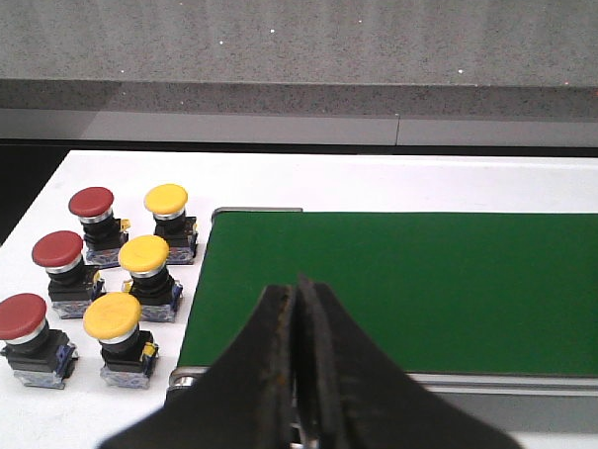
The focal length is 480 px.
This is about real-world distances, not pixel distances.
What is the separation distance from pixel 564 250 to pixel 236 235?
0.26 m

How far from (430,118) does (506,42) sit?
0.16m

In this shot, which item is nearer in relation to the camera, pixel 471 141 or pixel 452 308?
pixel 452 308

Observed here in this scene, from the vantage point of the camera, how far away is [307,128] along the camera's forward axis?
588mm

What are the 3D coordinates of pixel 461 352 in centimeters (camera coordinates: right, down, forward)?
(10.3, 8.2, 31.6)

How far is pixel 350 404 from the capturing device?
0.220ft

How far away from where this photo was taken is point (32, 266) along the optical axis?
1.553 ft

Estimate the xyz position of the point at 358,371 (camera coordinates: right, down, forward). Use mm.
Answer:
(9, 23, 77)

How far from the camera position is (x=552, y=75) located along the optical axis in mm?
541

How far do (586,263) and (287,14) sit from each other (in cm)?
52.9

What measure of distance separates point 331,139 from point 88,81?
0.964ft

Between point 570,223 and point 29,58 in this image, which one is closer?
point 570,223

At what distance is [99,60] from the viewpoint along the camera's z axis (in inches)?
23.25

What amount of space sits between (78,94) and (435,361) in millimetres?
494

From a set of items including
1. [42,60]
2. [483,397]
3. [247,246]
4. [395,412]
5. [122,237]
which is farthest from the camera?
[42,60]

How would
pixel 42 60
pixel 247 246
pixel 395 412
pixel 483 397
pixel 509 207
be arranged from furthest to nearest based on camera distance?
pixel 42 60 > pixel 509 207 > pixel 247 246 > pixel 483 397 > pixel 395 412

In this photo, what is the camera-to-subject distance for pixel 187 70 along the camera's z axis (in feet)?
1.85

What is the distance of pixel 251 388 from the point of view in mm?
71

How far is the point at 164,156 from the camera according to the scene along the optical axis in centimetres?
60.7

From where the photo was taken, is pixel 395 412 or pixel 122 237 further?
pixel 122 237

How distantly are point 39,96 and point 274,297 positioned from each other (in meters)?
0.58

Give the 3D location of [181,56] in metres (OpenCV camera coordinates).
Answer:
(-0.146, -0.209, 0.597)

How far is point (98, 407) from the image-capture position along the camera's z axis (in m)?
0.37
